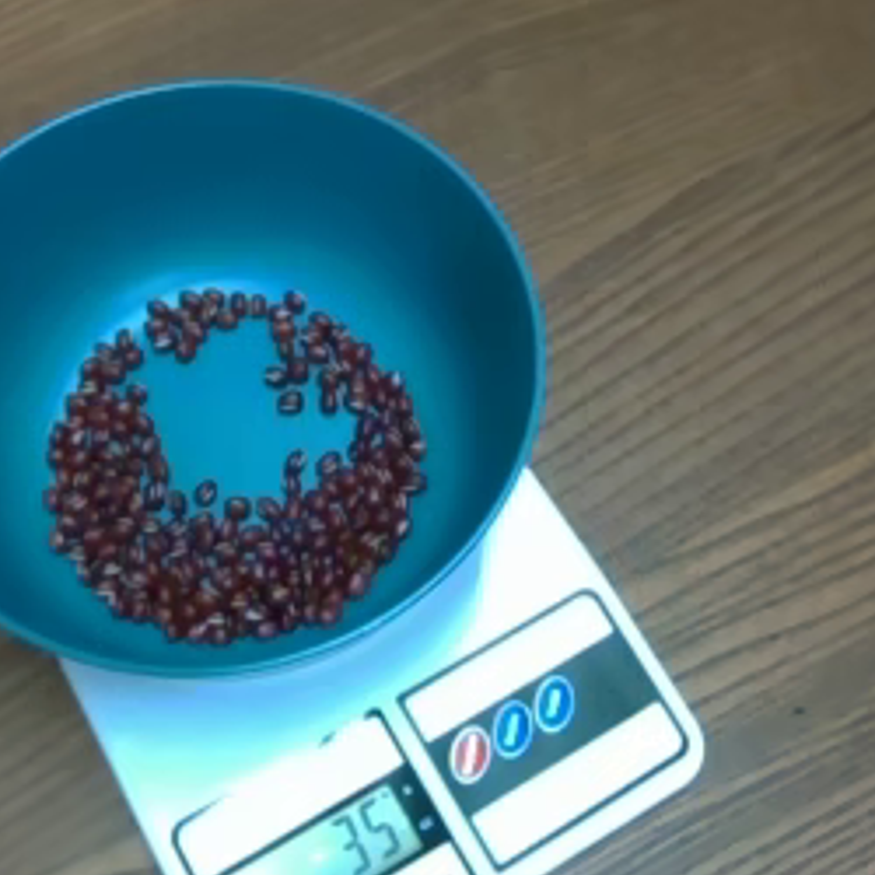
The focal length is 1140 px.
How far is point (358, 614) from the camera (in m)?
0.311
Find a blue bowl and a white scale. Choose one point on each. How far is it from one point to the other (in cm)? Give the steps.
Blue bowl: at (204, 183), depth: about 33.8 cm
White scale: at (376, 785), depth: about 32.0 cm
Gap across the image: about 18.1 cm
Depth gap = 33.8 - 32.0 = 1.8 cm
Distance = sqrt(gap across the image^2 + depth gap^2) = sqrt(18.1^2 + 1.8^2) = 18.2 cm
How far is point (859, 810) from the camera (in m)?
0.334
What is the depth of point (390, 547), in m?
0.324
